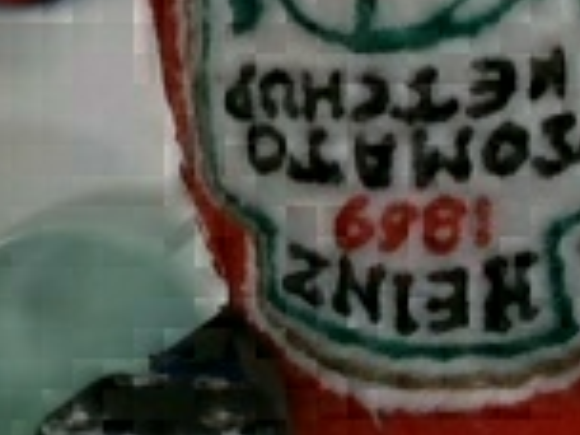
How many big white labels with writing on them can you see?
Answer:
Just one.
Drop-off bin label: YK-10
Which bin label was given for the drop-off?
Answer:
It's YK-10.
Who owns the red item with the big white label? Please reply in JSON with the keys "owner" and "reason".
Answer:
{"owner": null, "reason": "The photo doesn't show who it belongs to."}
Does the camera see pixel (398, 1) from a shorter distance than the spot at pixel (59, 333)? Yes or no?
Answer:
Yes.
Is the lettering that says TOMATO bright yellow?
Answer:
No, it's black.
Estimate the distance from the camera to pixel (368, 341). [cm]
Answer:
14.5 cm.
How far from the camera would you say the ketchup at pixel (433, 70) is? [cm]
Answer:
13.5 cm.
